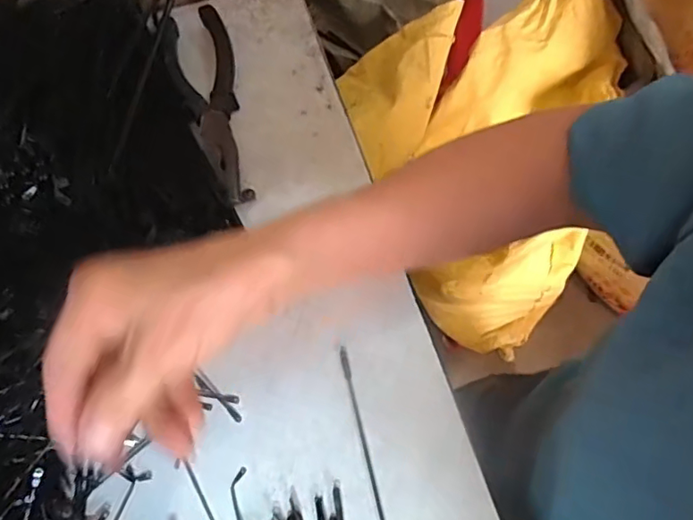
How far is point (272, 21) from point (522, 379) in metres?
0.394

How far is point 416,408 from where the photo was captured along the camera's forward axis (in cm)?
31.9

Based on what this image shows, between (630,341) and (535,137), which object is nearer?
(630,341)

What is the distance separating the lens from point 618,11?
837 millimetres

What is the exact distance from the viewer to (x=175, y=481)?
30.7 centimetres

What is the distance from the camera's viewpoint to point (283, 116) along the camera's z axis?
0.413 meters

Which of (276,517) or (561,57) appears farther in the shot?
(561,57)

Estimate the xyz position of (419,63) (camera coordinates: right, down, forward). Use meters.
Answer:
(0.084, -0.226, 0.644)

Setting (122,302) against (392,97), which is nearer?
(122,302)

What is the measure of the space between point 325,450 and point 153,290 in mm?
141

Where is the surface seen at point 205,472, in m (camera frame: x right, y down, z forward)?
(-0.077, 0.115, 0.309)

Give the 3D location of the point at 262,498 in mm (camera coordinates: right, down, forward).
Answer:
(-45, 127, 302)

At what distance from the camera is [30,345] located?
1.073ft

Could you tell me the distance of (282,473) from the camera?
12.11 inches

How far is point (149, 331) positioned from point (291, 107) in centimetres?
23.9

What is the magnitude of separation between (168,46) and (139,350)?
0.290 m

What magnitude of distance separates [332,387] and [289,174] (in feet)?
0.488

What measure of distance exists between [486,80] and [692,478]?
2.377ft

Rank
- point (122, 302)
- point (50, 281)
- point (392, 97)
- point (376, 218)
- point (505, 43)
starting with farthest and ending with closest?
point (505, 43)
point (392, 97)
point (50, 281)
point (376, 218)
point (122, 302)

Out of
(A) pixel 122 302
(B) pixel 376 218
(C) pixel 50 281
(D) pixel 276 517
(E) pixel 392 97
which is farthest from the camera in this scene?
(E) pixel 392 97

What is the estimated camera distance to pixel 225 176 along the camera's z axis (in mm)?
379

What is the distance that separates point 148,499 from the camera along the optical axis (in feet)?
0.998

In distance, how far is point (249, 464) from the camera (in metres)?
0.311
